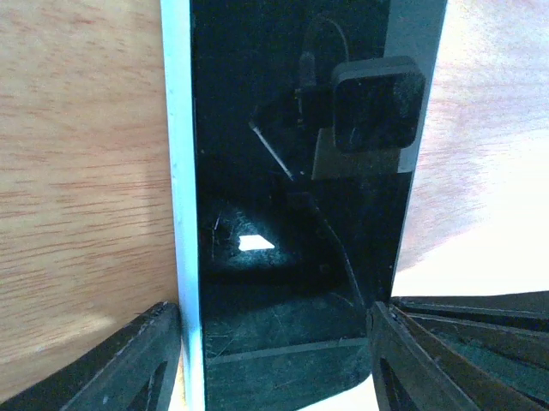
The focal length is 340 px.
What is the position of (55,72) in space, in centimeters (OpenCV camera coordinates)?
(-4.3, -2.6, 6.6)

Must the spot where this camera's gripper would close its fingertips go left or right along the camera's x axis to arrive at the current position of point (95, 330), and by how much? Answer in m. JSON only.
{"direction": "left", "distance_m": 0.046}

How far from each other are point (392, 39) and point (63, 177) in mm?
90

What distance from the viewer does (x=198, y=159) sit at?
0.269ft

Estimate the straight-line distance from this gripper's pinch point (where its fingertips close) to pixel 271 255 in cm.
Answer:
1.9

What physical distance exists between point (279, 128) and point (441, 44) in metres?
0.083

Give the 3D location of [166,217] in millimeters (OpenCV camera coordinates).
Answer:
(-27, 4, 87)

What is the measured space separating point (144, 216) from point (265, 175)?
3.3 cm

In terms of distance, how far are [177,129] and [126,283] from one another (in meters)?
0.042

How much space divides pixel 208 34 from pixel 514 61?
155mm

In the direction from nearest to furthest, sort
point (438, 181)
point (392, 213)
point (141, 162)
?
point (141, 162) → point (392, 213) → point (438, 181)

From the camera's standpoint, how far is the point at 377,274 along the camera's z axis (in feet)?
0.392

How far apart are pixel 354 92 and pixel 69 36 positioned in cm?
6.8

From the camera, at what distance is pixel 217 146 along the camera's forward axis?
8.3cm

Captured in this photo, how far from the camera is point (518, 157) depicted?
0.624 ft

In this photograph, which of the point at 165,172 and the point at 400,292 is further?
the point at 400,292

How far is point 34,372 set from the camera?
0.081 m

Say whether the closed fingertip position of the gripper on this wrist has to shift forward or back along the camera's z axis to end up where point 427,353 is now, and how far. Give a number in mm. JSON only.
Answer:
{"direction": "back", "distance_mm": 30}

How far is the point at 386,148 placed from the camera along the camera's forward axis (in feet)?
0.336

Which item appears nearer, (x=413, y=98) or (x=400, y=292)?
(x=413, y=98)

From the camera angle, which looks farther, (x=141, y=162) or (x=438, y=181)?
(x=438, y=181)

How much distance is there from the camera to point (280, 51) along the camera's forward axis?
81 mm

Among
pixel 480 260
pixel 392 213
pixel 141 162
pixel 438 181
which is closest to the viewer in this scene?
pixel 141 162

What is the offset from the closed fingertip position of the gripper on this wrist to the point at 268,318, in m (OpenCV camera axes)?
(-0.002, 0.003, 0.012)

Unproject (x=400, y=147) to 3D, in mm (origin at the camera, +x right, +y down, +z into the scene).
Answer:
(40, -17, 104)

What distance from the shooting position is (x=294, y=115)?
0.088 meters

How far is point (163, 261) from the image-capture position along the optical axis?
91 millimetres
